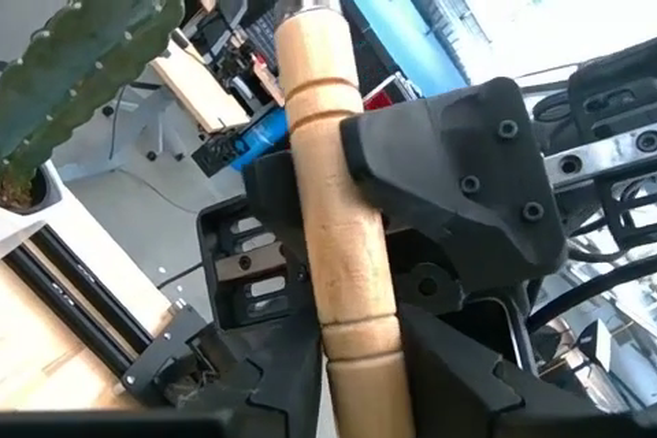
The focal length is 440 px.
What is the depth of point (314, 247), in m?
0.094
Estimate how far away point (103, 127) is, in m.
2.539
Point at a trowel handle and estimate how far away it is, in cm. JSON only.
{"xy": [338, 247], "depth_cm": 9.1}
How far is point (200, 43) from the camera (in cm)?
270.3
